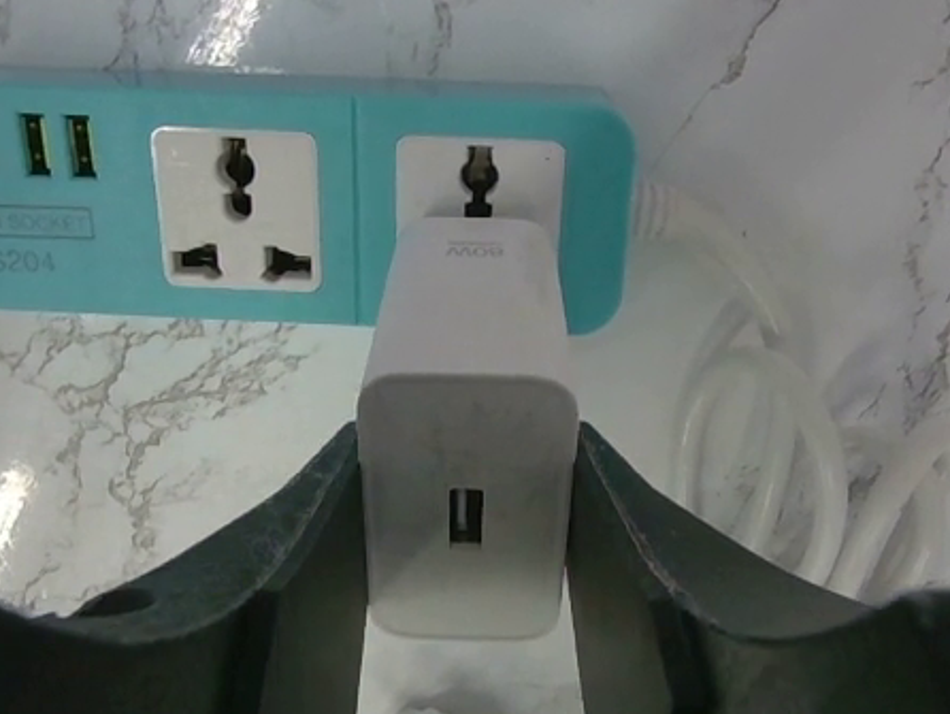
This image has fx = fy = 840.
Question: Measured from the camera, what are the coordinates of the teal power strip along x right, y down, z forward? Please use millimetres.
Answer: (-95, -26, 172)

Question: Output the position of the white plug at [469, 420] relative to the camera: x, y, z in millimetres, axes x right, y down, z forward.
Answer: (-1, 14, 119)

